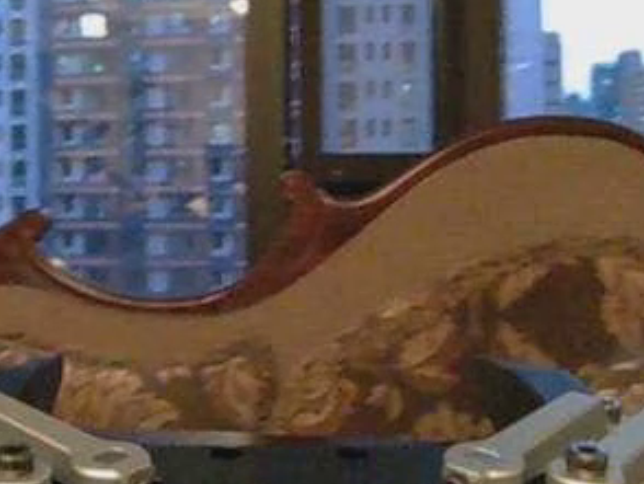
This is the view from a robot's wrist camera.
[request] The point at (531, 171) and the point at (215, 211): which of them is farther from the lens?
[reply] the point at (215, 211)
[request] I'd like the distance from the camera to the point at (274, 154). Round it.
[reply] 2.4 m
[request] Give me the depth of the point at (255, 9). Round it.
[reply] 2.4 m
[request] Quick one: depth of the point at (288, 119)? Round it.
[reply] 2.4 m
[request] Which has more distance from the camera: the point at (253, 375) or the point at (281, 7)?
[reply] the point at (281, 7)
